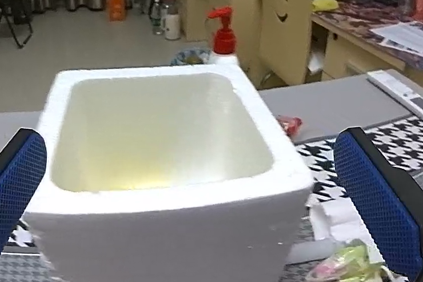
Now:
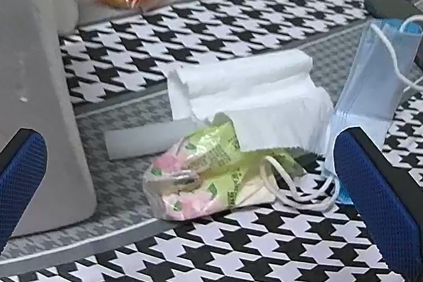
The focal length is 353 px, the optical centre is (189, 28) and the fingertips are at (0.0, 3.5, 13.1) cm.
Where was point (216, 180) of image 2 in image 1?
[348, 280]
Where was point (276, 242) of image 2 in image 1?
out of view
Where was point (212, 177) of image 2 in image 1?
[346, 278]
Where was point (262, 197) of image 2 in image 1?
out of view
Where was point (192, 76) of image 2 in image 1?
[333, 211]
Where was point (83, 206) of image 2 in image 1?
out of view
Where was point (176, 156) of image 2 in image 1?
[328, 266]
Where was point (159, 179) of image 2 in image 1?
[314, 280]
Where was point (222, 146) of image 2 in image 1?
[356, 259]
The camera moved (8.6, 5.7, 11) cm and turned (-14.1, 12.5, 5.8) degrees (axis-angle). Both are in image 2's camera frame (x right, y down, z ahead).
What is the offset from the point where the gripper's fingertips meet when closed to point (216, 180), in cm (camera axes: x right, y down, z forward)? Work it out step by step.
Match in image 1: (348, 280)
Lens distortion: too large to triangulate
Depth ≈ 19.2 cm
Right of the camera ≈ 1.6 cm
Down from the camera ≈ 8.9 cm
Offset = (right, down, depth) − fingertips = (1.6, 8.9, 19.2) − (0.0, 3.5, 13.1) = (1.6, 5.4, 6.1) cm
Between the fingers? no
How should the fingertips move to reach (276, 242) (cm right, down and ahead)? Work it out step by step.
Match in image 1: out of view, so can't triangulate
Depth ≈ 17.2 cm
Right of the camera ≈ 5.1 cm
Down from the camera ≈ 12.4 cm
Offset = (right, down, depth) − fingertips = (5.1, 12.4, 17.2) − (0.0, 3.5, 13.1) = (5.1, 8.9, 4.1) cm
Between the fingers? no
